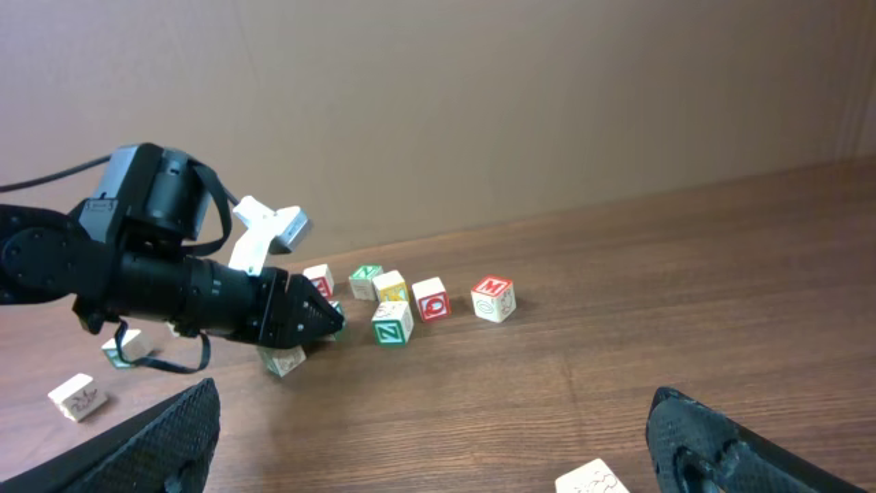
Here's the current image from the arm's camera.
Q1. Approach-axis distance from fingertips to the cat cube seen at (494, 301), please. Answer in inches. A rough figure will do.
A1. 11 inches

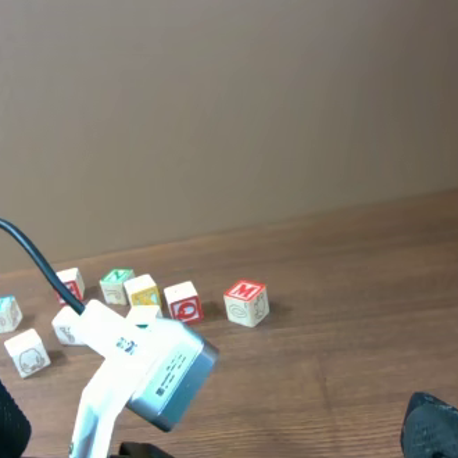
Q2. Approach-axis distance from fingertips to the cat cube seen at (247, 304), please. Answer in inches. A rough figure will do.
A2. 11 inches

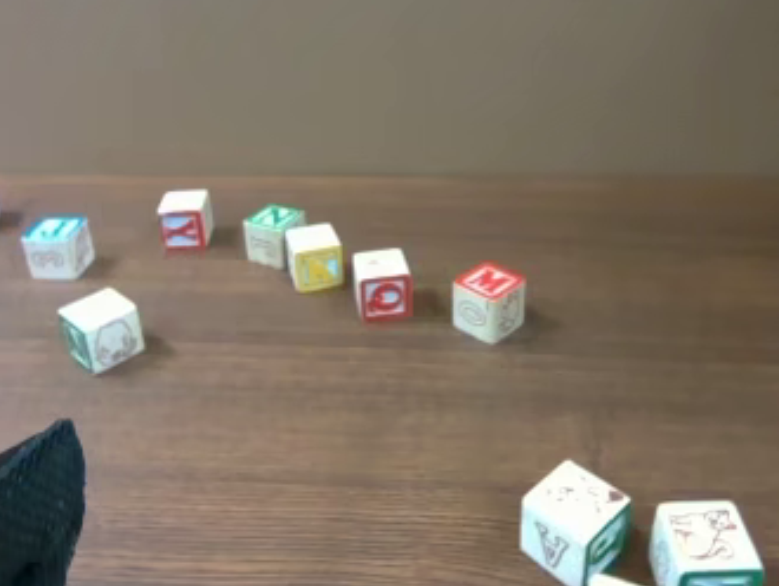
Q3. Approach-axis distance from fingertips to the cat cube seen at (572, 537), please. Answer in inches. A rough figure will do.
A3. 5 inches

